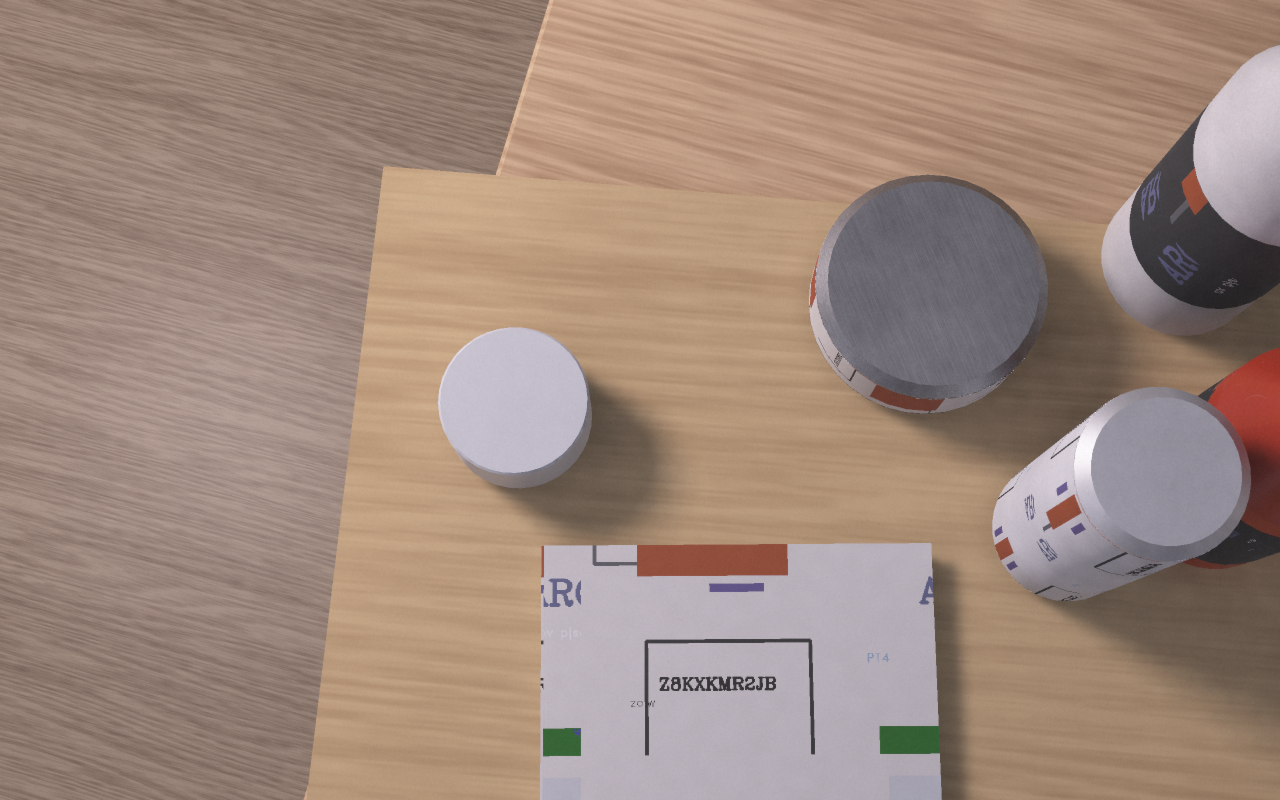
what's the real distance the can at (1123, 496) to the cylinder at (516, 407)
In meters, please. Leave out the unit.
0.220
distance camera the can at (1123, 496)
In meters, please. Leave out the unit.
0.518
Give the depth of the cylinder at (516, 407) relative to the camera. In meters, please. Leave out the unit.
0.630
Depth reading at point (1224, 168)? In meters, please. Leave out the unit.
0.536
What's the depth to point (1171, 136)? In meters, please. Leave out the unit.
0.684
